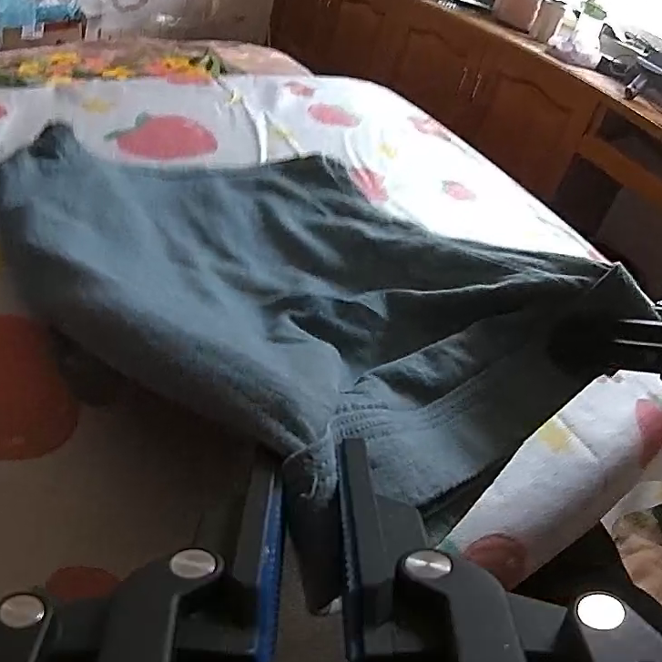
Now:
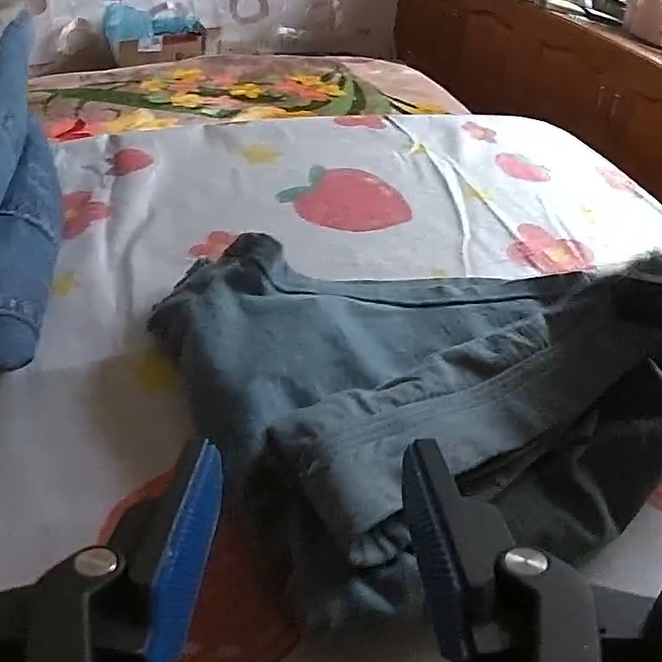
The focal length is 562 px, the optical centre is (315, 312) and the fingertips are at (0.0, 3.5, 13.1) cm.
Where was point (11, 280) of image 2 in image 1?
out of view
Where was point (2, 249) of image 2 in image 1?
out of view
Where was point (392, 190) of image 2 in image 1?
[205, 131]
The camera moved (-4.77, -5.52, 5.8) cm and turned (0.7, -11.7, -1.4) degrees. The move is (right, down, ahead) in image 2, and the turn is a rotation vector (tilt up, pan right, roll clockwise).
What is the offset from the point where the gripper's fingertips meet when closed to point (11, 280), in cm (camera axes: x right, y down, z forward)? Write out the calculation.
In image 1: out of view, so can't triangulate
Depth: about 20.7 cm
Right of the camera: about -12.6 cm
Down from the camera: about -1.3 cm
Offset = (right, down, depth) - fingertips = (-12.6, -1.3, 20.7) - (0.0, 3.5, 13.1) = (-12.6, -4.8, 7.6) cm
Between the fingers? no
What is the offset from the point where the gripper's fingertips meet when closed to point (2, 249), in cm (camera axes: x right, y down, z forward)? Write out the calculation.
In image 1: out of view, so can't triangulate
Depth: about 21.5 cm
Right of the camera: about -13.6 cm
Down from the camera: about -2.8 cm
Offset = (right, down, depth) - fingertips = (-13.6, -2.8, 21.5) - (0.0, 3.5, 13.1) = (-13.6, -6.3, 8.4) cm
Between the fingers? no
